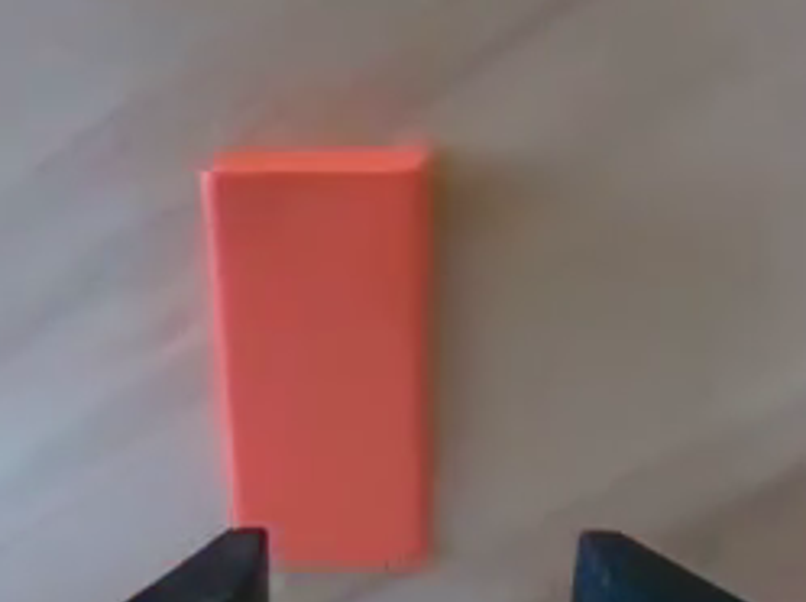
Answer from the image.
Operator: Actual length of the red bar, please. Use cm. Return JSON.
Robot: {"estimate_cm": 6.2}
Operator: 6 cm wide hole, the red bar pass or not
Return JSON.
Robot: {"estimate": true}
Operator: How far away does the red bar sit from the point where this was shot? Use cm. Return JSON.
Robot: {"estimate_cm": 14.8}
